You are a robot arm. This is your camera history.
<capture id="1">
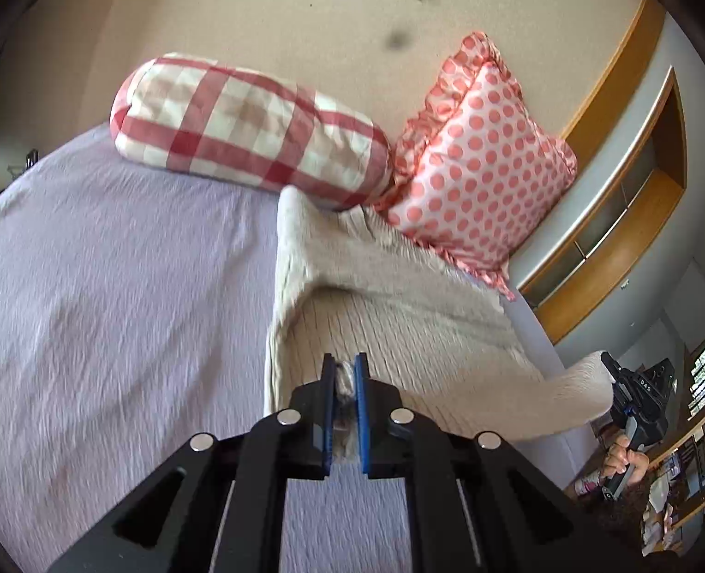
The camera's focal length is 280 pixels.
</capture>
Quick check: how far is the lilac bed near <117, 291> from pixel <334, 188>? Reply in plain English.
Roughly 31.0 centimeters in a straight line.
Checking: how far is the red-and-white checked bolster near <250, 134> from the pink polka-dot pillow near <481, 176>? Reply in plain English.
They're about 39.9 centimeters apart.
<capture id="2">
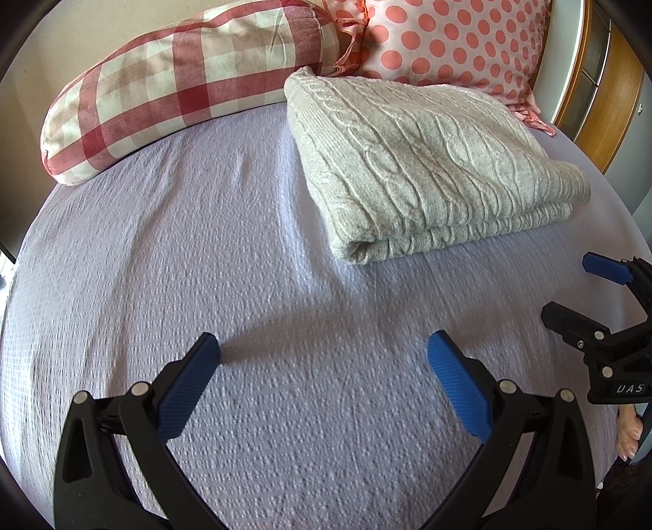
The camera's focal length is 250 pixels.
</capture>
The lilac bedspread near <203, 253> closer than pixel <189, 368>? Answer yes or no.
no
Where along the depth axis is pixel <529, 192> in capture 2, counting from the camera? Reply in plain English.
It's about 11.8 centimeters away.
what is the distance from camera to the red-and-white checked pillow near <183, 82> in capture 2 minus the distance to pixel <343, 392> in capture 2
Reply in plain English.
The red-and-white checked pillow near <183, 82> in capture 2 is farther by 7.3 centimeters.
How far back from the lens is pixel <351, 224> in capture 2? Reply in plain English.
Somewhere near 11.0 centimeters.
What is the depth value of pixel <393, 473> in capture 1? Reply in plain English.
6.3 centimeters from the camera.
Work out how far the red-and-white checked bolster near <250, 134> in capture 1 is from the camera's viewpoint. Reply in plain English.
29.4 centimeters, roughly.
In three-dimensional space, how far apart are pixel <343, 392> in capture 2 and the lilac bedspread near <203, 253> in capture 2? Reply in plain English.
The distance is about 11.0 centimeters.
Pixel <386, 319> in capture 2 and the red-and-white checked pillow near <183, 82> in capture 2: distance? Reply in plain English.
Somewhere around 28.5 centimeters.
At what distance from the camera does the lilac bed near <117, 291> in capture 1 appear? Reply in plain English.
Roughly 15.8 centimeters from the viewpoint.
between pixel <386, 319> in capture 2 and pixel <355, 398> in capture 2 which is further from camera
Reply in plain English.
Pixel <386, 319> in capture 2 is more distant.
